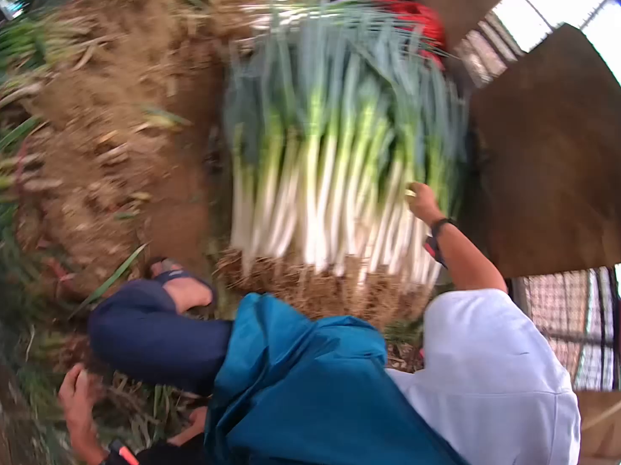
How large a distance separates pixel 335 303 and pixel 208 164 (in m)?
0.626

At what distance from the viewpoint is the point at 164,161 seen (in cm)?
81.3

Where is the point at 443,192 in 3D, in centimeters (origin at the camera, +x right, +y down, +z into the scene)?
(43.4, -13.2, 75.8)

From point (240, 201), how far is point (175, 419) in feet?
2.557

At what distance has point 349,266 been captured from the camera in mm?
666

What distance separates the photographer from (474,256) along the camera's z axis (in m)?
0.393

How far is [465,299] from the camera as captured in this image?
28.5 centimetres

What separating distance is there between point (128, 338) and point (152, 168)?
67.0 cm

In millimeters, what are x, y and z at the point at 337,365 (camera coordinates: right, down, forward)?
(34, 156, 276)

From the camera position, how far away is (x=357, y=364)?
0.835 feet

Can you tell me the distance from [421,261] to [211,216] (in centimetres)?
68.0

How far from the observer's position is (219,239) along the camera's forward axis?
78.1cm

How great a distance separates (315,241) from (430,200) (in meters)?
0.303

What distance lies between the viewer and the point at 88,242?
1.940ft

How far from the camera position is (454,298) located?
29.7 centimetres

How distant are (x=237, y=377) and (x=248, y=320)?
0.099 meters

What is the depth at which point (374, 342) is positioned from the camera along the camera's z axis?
403mm

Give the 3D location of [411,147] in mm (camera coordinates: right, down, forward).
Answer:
(301, -253, 699)
